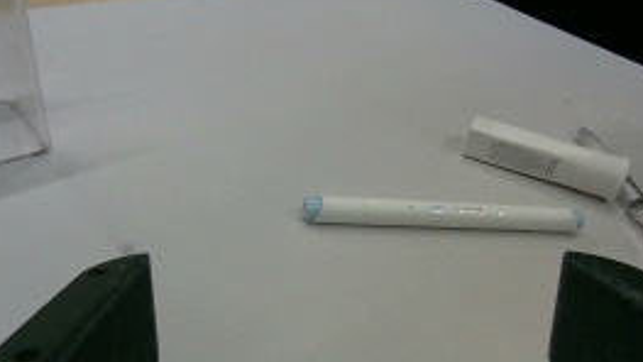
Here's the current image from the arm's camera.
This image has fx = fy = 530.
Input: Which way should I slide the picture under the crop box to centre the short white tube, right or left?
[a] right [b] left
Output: b
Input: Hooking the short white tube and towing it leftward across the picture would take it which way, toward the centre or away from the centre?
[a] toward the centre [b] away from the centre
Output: a
